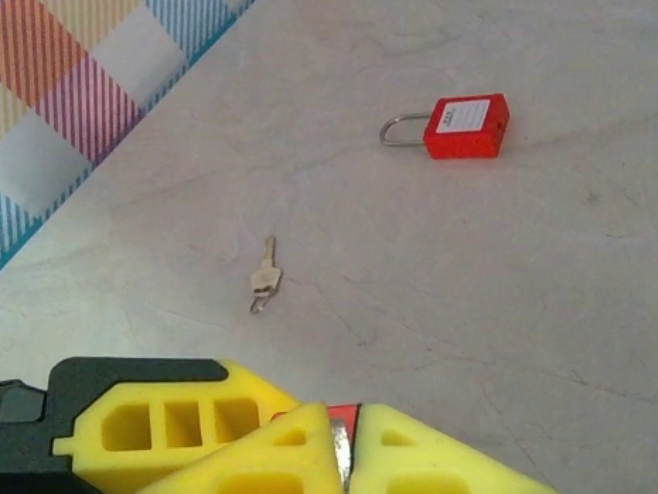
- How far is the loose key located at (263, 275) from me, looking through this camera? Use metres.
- Looks like 0.382 metres.
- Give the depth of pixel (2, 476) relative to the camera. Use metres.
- Its depth is about 0.112 metres.
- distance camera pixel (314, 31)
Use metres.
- Somewhere near 0.549 metres.
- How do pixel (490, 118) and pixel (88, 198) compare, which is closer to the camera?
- Pixel (490, 118) is closer.
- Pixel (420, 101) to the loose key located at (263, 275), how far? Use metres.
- My estimate is 0.174 metres.
